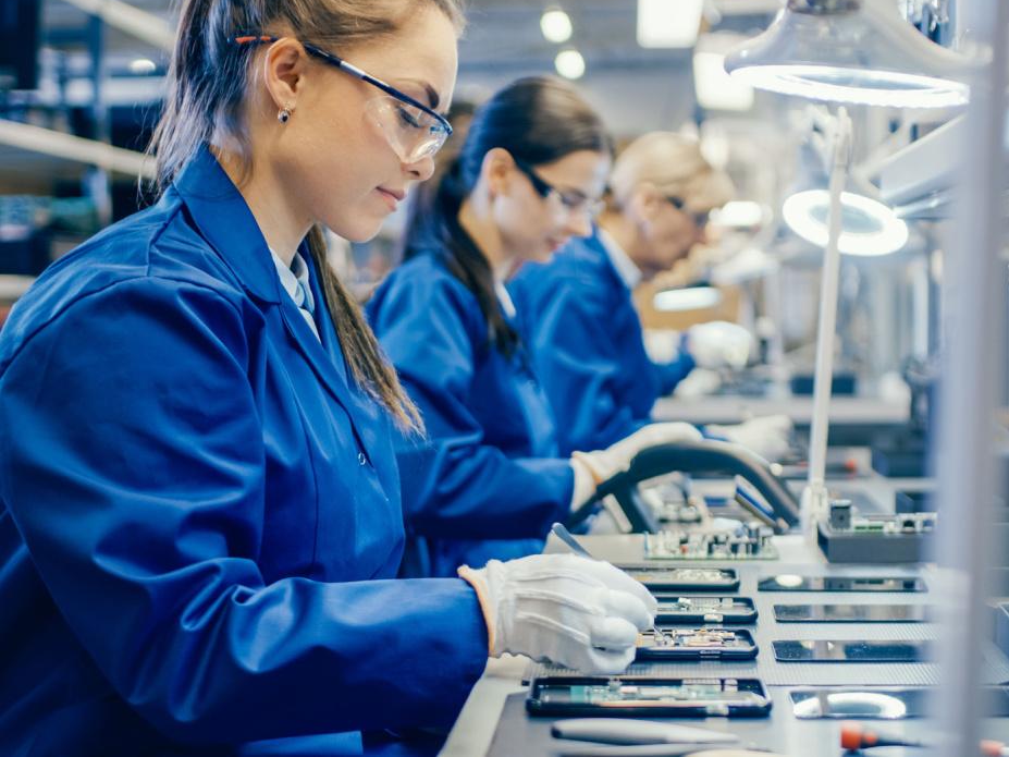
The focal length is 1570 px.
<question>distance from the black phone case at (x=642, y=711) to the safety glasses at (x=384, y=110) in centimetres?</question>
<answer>around 43.9 cm</answer>
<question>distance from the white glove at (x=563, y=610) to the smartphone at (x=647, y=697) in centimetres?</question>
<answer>around 7.4 cm</answer>
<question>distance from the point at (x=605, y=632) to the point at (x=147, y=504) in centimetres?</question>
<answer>around 28.1 cm</answer>
